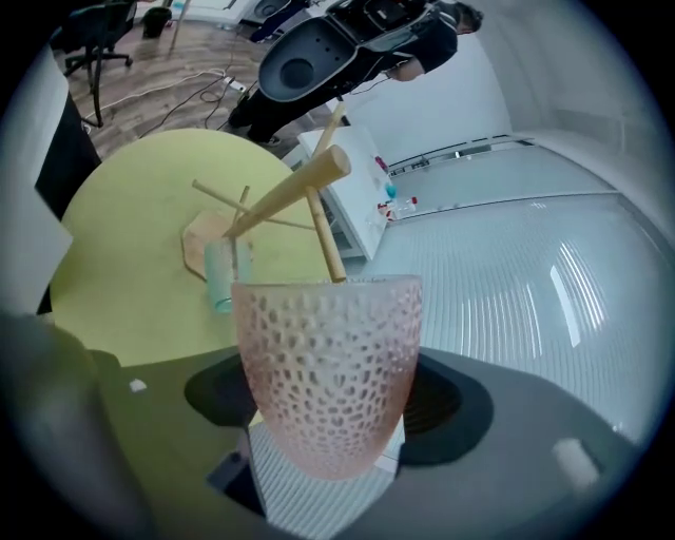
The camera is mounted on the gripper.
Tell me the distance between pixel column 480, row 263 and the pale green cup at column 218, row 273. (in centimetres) about 78 centimetres
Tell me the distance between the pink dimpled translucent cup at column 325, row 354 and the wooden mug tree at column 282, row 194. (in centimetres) about 12 centimetres
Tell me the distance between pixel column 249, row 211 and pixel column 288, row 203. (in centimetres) about 6 centimetres
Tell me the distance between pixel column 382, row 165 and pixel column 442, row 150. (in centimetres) about 212 centimetres
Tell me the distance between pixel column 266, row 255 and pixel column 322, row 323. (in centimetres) about 40 centimetres
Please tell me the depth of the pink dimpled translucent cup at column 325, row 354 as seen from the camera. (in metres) about 0.05 metres
